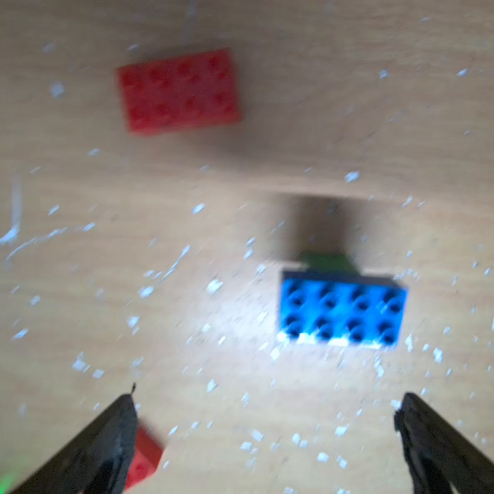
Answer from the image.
True or false: from the camera, it is false that the long red studded plastic brick at column 178, row 93 is right of the blue brick at column 340, row 309?
true

Shifting my gaze from the blue brick at column 340, row 309 to the long red studded plastic brick at column 178, row 93 in this shot, do my eyes move right or left?
left

With y measured upward from the image's bottom edge, is the y of the blue brick at column 340, row 309 less than the y of the long red studded plastic brick at column 178, row 93?
yes

